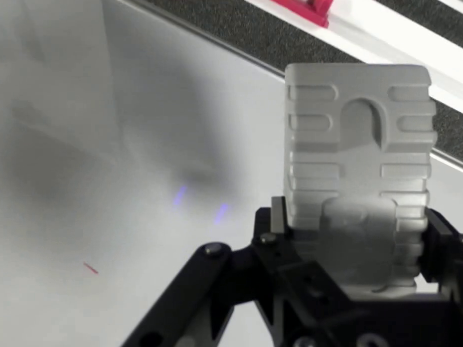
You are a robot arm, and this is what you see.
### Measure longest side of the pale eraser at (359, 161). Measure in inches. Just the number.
3.7

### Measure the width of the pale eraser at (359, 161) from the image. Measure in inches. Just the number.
2.2

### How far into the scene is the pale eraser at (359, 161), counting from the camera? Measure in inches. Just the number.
5.3

